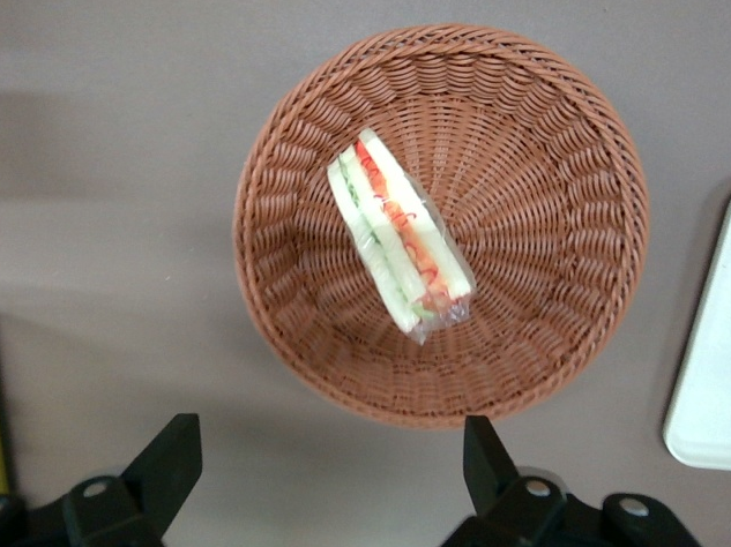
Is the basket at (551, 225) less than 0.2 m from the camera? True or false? false
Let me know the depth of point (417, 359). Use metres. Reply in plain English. Approximately 0.389 m.
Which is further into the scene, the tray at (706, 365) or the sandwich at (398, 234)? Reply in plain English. The tray is deeper.
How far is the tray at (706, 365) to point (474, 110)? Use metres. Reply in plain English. About 0.300 m, straight-line.
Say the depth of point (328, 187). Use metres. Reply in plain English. Its depth is about 0.353 m.
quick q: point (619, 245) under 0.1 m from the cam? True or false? false
